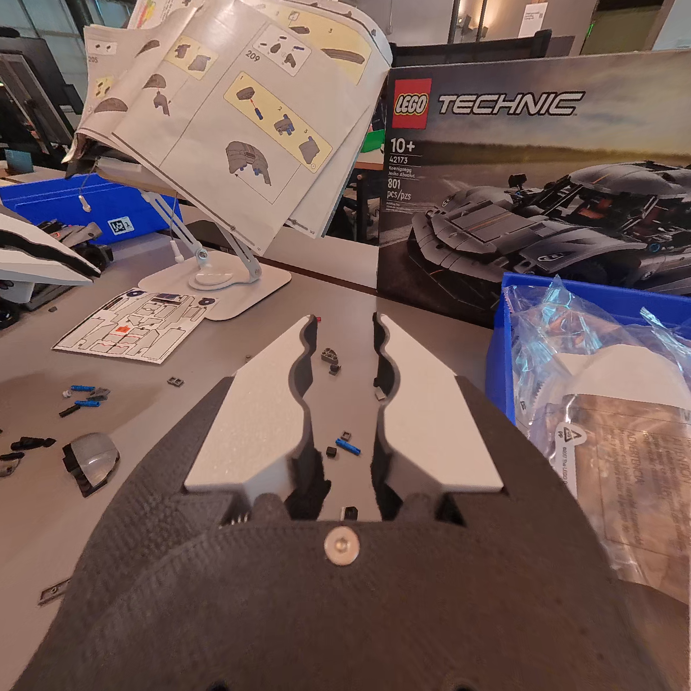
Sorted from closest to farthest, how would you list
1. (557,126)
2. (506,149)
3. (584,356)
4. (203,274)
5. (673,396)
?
1. (673,396)
2. (584,356)
3. (557,126)
4. (506,149)
5. (203,274)

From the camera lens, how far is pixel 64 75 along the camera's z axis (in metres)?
4.554

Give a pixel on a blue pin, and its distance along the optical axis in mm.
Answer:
[347,446], 258 mm

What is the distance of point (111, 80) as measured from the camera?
42.9 centimetres

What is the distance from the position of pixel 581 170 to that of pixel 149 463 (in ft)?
1.212

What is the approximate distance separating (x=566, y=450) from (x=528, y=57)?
1.064 metres

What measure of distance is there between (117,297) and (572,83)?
595 mm

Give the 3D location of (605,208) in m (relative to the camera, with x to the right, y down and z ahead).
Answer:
(0.237, -0.125, 0.264)

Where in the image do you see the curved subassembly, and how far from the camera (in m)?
(91, 461), 0.245 m

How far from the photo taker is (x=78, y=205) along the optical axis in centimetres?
56.2

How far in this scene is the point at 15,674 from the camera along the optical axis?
0.529 ft

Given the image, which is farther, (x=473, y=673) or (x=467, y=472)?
(x=467, y=472)

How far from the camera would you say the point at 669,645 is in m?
0.138

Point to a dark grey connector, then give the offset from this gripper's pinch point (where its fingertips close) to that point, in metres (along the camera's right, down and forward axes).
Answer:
(329, 354), offset (-0.019, 0.026, 0.194)

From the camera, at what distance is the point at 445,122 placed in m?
0.294

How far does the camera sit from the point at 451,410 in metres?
0.081

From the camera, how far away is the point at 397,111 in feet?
1.022

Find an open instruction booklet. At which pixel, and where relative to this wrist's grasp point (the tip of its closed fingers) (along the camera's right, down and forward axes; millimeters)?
(231, 123), offset (-114, -207, 137)

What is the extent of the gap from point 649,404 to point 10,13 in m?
8.148

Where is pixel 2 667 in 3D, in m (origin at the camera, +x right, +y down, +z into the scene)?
(-0.194, 0.182, 0.164)

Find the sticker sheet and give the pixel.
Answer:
(134, 329)

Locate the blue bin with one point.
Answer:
[497, 374]
